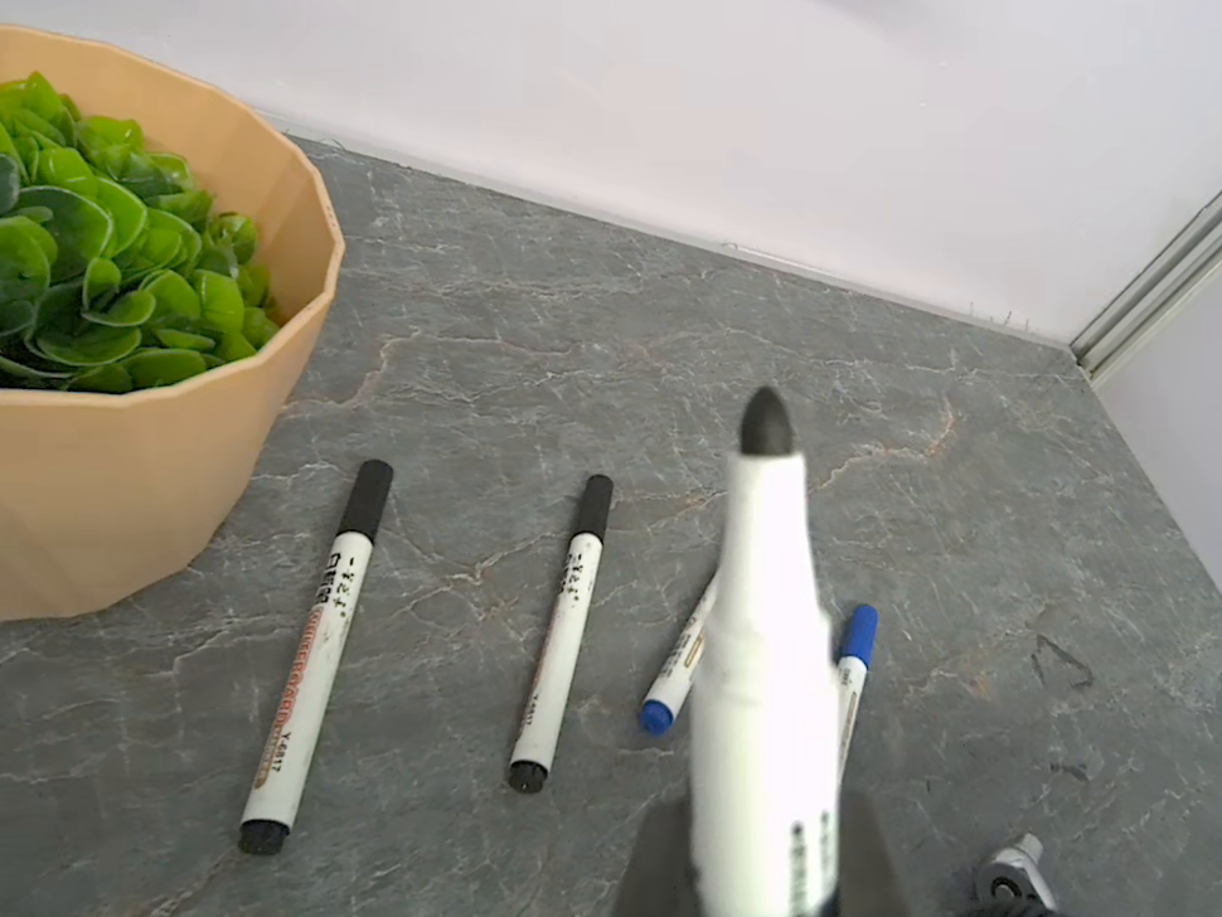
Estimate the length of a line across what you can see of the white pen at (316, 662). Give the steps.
True span ≈ 13.7 cm
Opposite edges: (256, 854), (380, 461)
Apparent span = sqrt((380 - 256)^2 + (854 - 461)^2) = 412 px
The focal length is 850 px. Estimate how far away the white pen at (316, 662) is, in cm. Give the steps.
Distance = focal length * true span / apparent span = 850 * 13.7 / 412 = 28.3 cm
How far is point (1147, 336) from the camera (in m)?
0.822
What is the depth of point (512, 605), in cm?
35.0
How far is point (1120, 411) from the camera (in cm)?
83.3
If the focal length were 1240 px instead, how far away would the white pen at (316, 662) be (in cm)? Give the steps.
Distance = focal length * true span / apparent span = 1240 * 13.7 / 412 = 41.2 cm
